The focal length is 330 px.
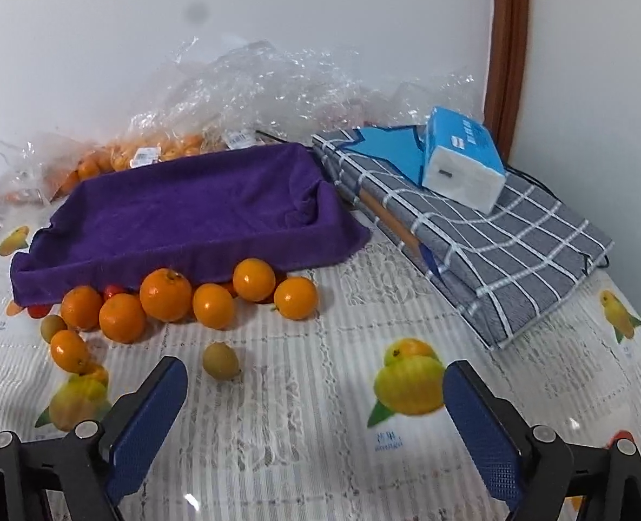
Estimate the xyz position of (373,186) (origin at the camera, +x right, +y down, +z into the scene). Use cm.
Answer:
(5.2, -7.2, 31.7)

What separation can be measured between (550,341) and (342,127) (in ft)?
1.305

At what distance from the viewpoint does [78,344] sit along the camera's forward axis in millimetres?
200

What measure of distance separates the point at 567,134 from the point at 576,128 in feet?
0.084

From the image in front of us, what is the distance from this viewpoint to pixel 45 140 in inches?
13.88

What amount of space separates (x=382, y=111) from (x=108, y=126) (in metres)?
0.501

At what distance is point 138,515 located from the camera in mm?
129

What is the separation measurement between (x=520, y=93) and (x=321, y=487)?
694 mm

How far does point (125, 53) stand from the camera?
0.427 metres

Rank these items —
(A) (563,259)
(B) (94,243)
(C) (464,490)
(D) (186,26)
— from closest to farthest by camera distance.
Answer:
(C) (464,490), (A) (563,259), (B) (94,243), (D) (186,26)

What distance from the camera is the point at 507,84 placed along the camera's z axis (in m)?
0.511

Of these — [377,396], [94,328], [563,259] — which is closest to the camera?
[377,396]

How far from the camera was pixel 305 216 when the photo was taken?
0.332 metres

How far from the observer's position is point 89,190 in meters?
0.381

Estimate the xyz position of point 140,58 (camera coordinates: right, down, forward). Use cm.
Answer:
(-31.1, -35.7, 44.0)

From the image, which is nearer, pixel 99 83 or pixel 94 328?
pixel 94 328

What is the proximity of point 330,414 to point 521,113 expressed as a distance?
641mm

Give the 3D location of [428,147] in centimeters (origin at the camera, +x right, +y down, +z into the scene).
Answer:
(12.9, -13.4, 36.7)

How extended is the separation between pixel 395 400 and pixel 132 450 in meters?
0.169

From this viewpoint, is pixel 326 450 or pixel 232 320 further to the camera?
pixel 232 320

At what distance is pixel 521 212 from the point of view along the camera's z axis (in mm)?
336

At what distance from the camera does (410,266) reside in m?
0.294
